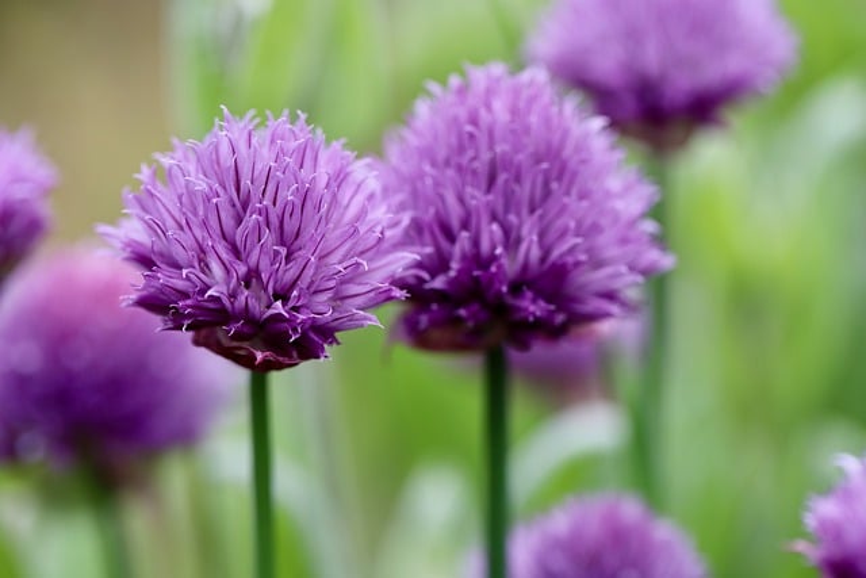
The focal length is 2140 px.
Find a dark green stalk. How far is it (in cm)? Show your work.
Pixel: (655, 359)
Opposite edges: (650, 502), (666, 156)
Size in pixels = sqrt((666 - 650)^2 + (502 - 156)^2) = 346 px
True size ≈ 4.2 cm
Distance from the camera = focal length * true size / size in pixels = 2140 * 4.2 / 346 = 26.0 cm
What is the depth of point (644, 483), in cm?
26.0
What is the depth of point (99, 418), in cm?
25.7
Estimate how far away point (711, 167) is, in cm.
33.1
